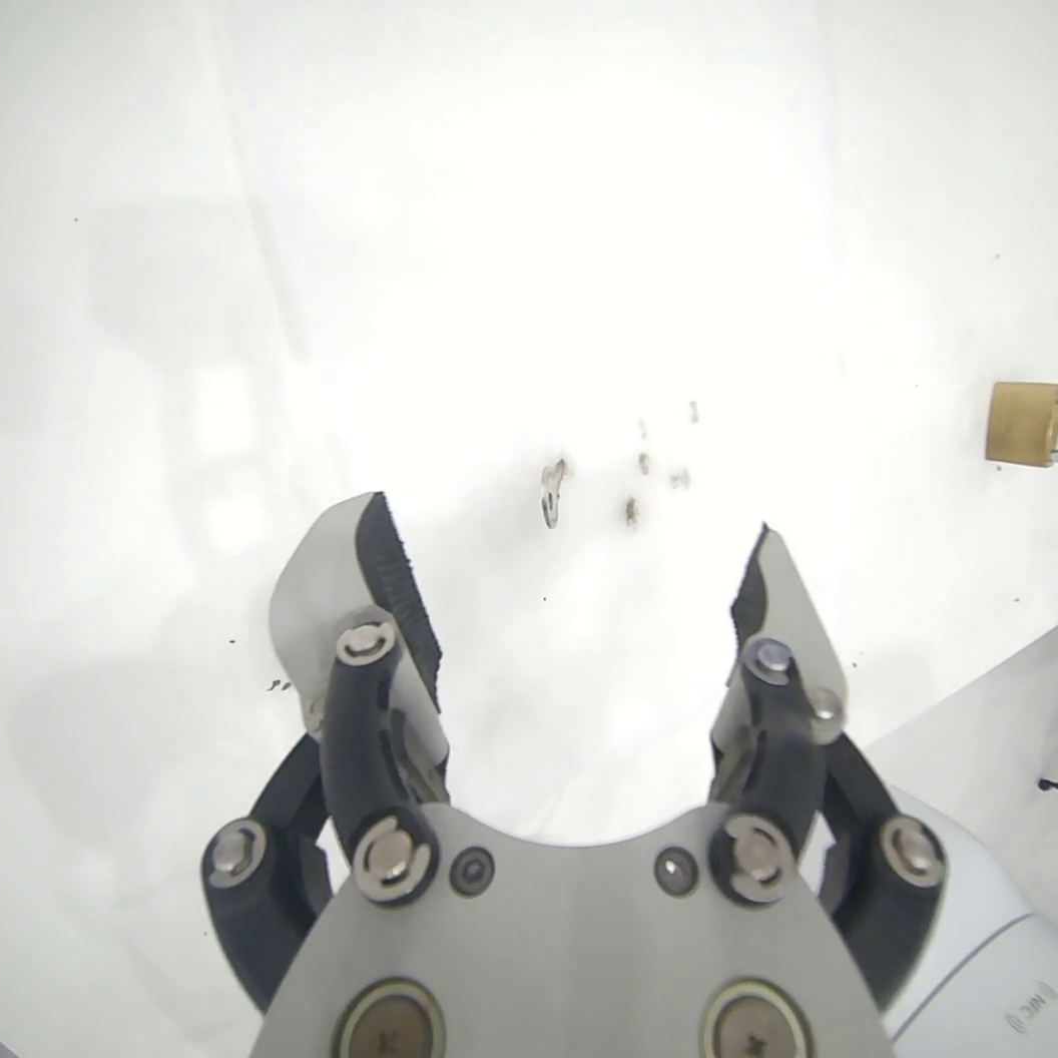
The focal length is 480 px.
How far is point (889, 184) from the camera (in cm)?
19.8
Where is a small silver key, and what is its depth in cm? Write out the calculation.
Position in the image: (554, 491)
Endpoints: (544, 521), (557, 460)
Apparent span = sqrt((557 - 544)^2 + (521 - 460)^2) = 62 px
Actual span ≈ 2.2 cm
Depth = focal length * actual span / apparent span = 480 * 2.2 / 62 = 17.0 cm
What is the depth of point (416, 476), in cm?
15.5
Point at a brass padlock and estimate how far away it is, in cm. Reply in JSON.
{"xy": [1045, 423], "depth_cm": 24.3}
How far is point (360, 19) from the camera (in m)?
0.117
